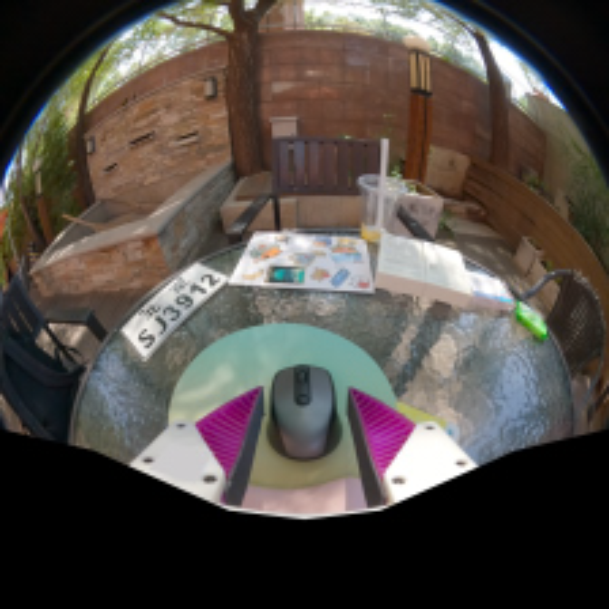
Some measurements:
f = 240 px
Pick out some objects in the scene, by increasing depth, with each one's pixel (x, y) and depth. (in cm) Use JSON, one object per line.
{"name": "gray computer mouse", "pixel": [303, 398], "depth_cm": 17.4}
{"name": "round green placemat", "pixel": [243, 360], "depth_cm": 24.8}
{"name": "license plate", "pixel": [148, 330], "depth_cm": 27.5}
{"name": "white book", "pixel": [417, 267], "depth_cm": 32.0}
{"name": "clear plastic cup", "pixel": [368, 183], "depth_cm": 36.9}
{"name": "white book", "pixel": [308, 262], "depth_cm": 37.4}
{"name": "brown wooden bench", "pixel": [300, 164], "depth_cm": 88.8}

